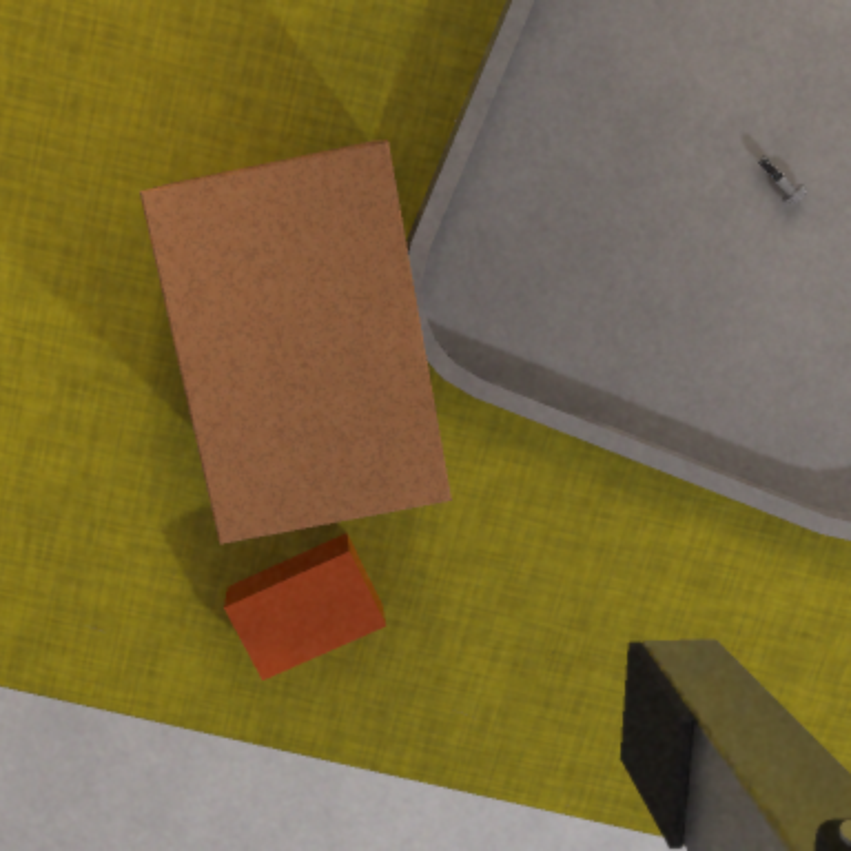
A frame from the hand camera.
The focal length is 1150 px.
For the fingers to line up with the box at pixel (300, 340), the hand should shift 19 mm to the right.
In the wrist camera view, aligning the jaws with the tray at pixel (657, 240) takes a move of 165 mm to the right and 29 mm up.
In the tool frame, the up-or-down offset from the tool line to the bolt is 52 mm up.
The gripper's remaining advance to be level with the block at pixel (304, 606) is 317 mm.
